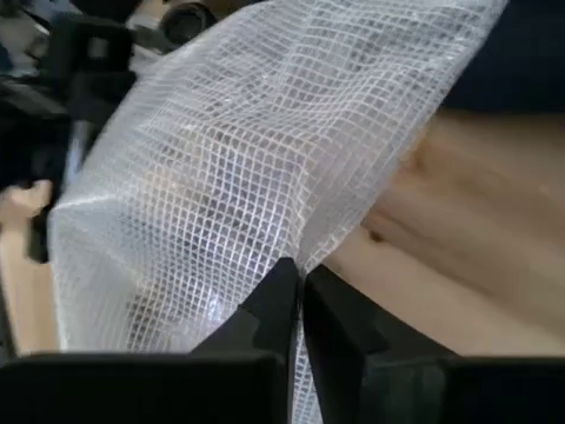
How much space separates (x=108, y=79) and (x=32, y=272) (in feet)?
0.91

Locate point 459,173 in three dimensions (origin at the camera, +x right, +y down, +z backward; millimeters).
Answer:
(94, -20, -209)

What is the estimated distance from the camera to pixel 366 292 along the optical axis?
0.680 feet

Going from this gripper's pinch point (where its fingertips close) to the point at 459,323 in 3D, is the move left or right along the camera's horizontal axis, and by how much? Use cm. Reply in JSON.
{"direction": "right", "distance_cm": 7.6}

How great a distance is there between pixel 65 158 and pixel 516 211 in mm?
272

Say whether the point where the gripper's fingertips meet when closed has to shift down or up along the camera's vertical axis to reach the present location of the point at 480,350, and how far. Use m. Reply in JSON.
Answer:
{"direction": "down", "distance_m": 0.042}

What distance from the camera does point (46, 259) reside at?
287mm

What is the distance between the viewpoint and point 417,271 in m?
0.20

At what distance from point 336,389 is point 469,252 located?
14.2 cm

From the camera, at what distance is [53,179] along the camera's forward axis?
26.2cm

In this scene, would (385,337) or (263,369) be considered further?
(385,337)

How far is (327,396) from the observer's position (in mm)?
78

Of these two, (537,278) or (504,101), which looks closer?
(537,278)

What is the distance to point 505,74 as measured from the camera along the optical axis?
0.20 m

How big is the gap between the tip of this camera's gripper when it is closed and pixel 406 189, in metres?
0.13

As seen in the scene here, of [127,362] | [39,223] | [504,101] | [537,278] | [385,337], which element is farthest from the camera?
[39,223]

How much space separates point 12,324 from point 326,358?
0.43m

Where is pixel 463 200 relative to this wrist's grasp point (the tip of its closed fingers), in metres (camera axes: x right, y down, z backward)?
(0.088, -0.024, -0.092)

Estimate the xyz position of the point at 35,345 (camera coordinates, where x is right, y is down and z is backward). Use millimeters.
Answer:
(-231, 125, -346)

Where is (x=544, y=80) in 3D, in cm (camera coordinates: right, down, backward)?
(12.9, -6.5, -19.4)

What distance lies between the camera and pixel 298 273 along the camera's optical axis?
3.72 inches

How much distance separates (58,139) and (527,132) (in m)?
0.28

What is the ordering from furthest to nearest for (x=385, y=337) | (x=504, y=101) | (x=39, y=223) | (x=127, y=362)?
(x=39, y=223), (x=504, y=101), (x=385, y=337), (x=127, y=362)

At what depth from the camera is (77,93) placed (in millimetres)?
227

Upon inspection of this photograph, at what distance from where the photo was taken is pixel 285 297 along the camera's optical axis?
7.9 cm
